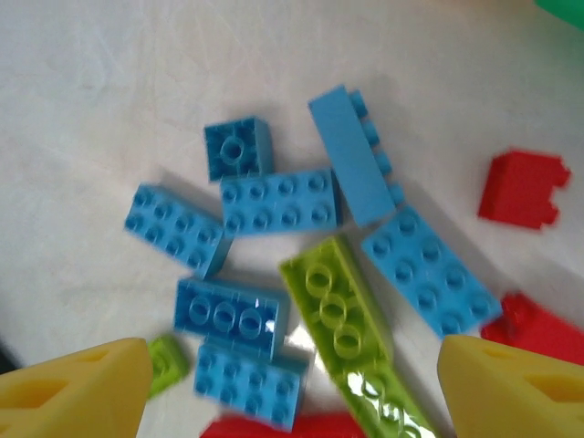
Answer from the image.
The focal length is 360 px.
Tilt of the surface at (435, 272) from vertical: 89°
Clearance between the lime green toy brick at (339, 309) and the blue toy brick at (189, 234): 1.6 in
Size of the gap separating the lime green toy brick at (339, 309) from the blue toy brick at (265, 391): 0.9 in
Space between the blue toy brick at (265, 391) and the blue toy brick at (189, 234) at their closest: 1.5 in
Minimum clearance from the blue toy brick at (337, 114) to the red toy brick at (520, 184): 1.4 in
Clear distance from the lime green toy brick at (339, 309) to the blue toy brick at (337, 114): 0.4 in
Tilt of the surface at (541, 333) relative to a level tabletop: 2°
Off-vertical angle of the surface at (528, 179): 88°
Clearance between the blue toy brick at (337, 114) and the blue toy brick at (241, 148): 1.2 in
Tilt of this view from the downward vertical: 18°
